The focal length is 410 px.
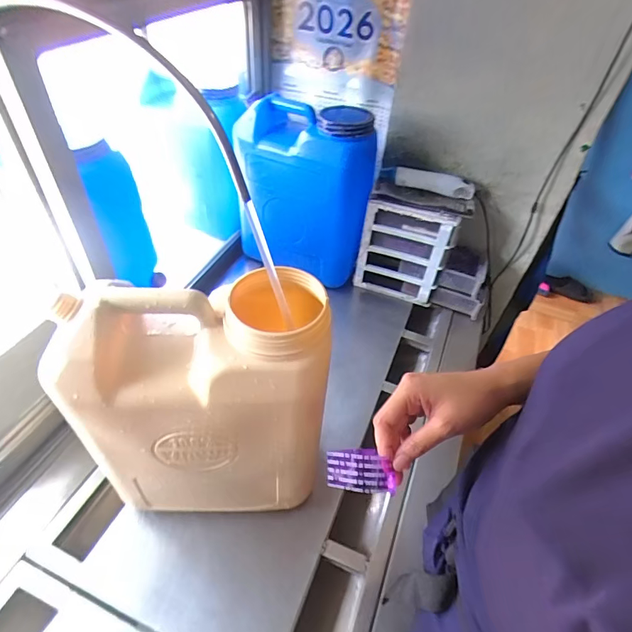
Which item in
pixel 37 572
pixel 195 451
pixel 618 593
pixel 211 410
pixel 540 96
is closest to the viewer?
pixel 618 593

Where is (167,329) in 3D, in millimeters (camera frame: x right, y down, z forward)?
(-182, 17, 508)

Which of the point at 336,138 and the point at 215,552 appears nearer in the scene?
the point at 215,552

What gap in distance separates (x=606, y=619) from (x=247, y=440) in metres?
0.407

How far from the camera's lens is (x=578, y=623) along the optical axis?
16.5cm

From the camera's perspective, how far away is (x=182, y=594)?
0.614 m

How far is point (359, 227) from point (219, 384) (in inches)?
27.36

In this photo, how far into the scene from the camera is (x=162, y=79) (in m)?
0.988

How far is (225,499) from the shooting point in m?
0.626

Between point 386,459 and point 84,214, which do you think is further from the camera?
point 84,214

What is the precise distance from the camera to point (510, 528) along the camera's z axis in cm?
21.8

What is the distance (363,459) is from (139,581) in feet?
1.581

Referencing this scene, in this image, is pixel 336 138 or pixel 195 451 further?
pixel 336 138

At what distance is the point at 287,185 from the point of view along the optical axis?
3.040 feet

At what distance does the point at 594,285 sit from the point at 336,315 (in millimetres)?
1546

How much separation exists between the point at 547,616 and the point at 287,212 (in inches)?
35.43

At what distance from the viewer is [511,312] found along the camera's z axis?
120.7 centimetres

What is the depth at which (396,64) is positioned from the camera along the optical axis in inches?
35.01

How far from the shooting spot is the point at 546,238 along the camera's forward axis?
1.011 meters

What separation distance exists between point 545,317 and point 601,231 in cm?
43.3

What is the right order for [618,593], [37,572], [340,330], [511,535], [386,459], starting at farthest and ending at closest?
[340,330], [37,572], [386,459], [511,535], [618,593]

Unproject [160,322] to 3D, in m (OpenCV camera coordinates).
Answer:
(-0.193, 0.007, 0.514)

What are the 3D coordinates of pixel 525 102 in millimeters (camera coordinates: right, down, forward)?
(398, -404, 785)
